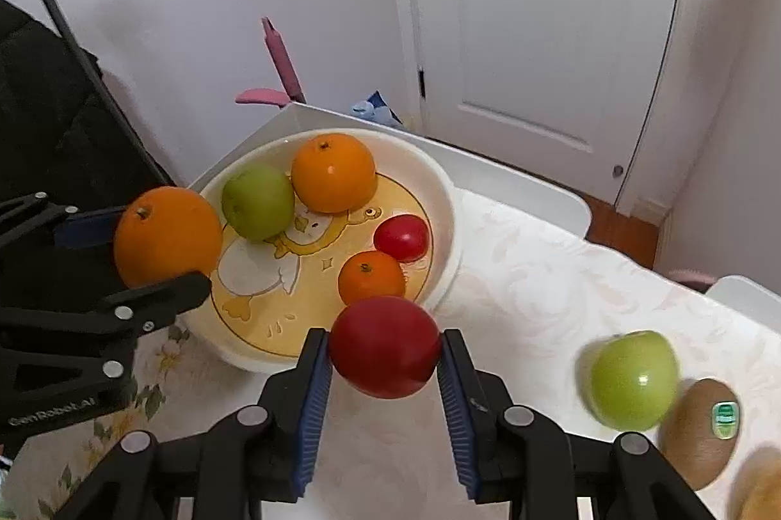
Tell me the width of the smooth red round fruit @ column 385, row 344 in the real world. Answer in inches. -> About 1.3 in across.
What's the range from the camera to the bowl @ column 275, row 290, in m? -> Depth: 0.254 m.
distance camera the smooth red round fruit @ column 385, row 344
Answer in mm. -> Roughly 108 mm from the viewpoint.
